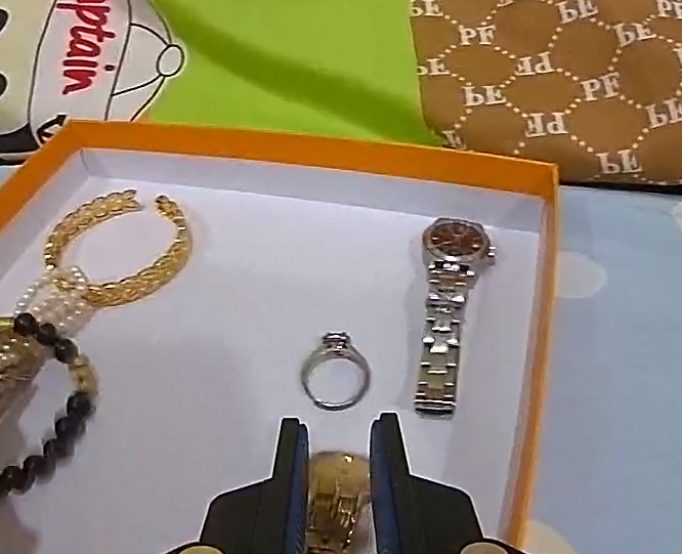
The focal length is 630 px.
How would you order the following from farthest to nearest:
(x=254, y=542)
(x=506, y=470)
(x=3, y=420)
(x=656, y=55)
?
(x=656, y=55) → (x=3, y=420) → (x=506, y=470) → (x=254, y=542)

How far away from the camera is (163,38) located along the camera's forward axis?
0.320 metres

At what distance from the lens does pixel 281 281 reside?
22.0cm

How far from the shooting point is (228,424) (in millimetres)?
181

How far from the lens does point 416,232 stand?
0.754 ft

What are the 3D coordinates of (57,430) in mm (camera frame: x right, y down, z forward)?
(-87, 47, 177)

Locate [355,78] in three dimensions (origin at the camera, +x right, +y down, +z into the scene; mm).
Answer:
(7, -94, 289)

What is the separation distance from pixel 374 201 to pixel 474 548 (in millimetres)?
173

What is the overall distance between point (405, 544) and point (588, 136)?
21.8 centimetres

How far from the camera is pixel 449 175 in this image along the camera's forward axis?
22.5 cm

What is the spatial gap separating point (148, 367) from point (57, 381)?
3.3 cm

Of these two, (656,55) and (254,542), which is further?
(656,55)

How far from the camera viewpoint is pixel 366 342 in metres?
0.198

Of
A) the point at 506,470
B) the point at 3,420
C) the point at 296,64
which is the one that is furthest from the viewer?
the point at 296,64

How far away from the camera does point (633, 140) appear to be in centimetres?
24.5

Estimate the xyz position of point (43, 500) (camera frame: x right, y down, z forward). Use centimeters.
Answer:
(-8.8, 6.6, 16.4)

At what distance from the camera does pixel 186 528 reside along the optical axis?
0.158m

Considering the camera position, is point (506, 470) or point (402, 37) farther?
point (402, 37)

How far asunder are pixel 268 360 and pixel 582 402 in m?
0.097

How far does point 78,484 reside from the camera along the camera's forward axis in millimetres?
168

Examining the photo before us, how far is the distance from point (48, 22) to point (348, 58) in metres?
0.173

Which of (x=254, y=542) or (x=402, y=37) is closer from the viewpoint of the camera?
(x=254, y=542)

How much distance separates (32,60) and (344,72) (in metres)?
0.174
